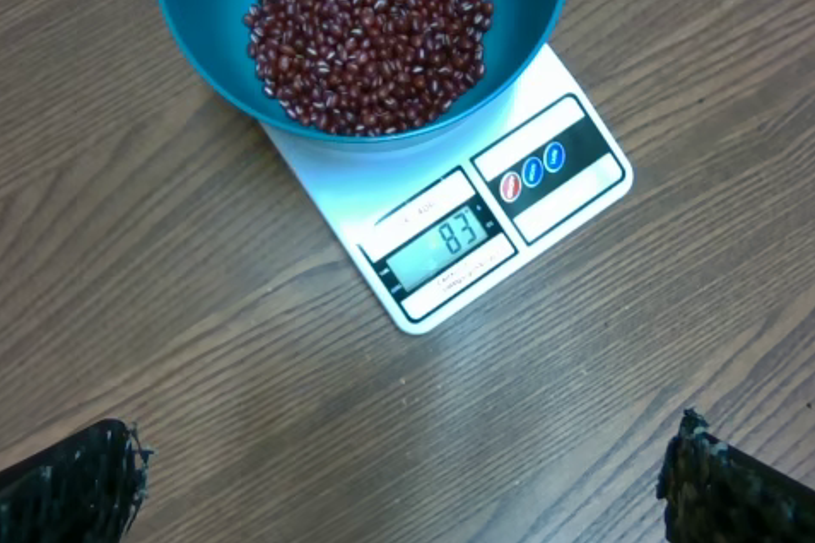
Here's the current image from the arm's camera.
[request] The gripper needs to line up with the display; what side-to-side move does that take? Reply in plain English.
[reply] Seen from the wrist camera, the display is offset from the fingertips by 2.6 centimeters right.
[request] Please say if the scale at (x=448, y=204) is on the left or right of the tool. Reply in plain English.
[reply] Compared with the jaws, the scale is off to the right.
[request] how far ahead of the gripper tips is the scale along its axis
Reply in plain English.
[reply] The remaining forward travel before the fingers are even with the scale is 20.2 centimeters.
[request] how far till the fingertips are even with the display
Reply in plain English.
[reply] Depth-wise, along the approach, the display lies in front of the fingers by 19.5 centimeters.
